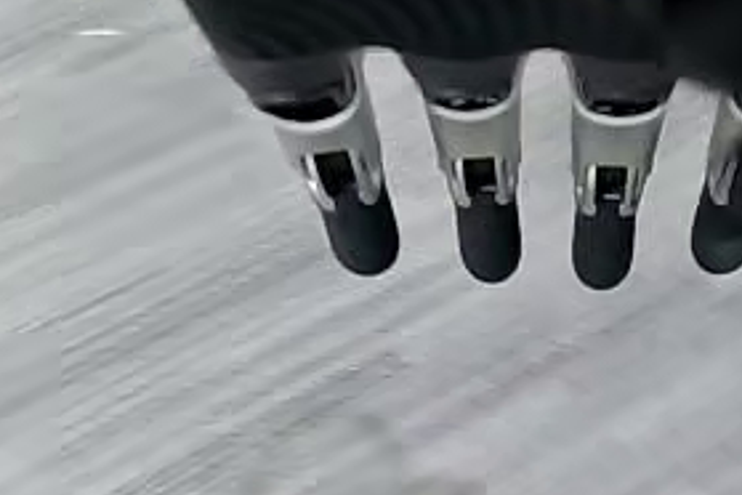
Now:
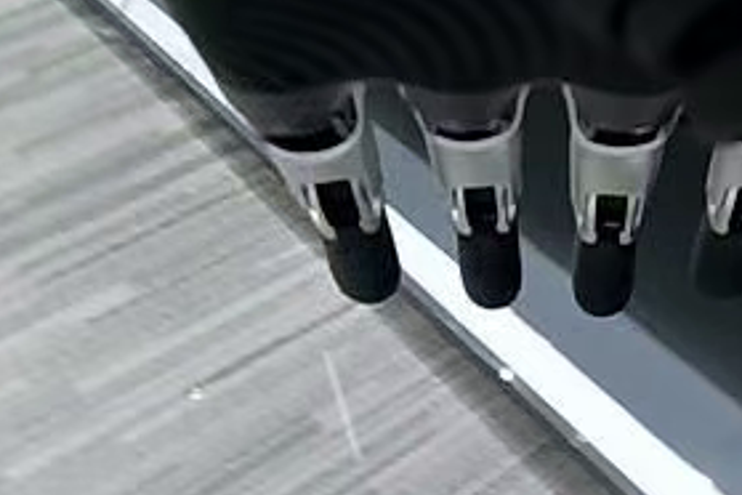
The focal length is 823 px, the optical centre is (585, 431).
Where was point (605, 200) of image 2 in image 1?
on the gripper
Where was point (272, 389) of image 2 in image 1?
out of view
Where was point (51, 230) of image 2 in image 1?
out of view
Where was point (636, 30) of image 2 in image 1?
on the gripper
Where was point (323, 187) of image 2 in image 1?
on the gripper
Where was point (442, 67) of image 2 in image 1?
on the gripper
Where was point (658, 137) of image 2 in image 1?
on the gripper
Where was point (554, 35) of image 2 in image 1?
on the gripper
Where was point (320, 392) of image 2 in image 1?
out of view
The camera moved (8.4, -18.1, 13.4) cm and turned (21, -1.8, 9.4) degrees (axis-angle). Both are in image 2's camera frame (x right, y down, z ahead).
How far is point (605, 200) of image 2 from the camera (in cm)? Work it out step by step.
In image 1: it moves with the camera, so can't triangulate
Depth by eye ≈ 17.7 cm
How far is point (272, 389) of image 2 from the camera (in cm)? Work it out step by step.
In image 1: out of view, so can't triangulate
Depth by eye ≈ 82.7 cm
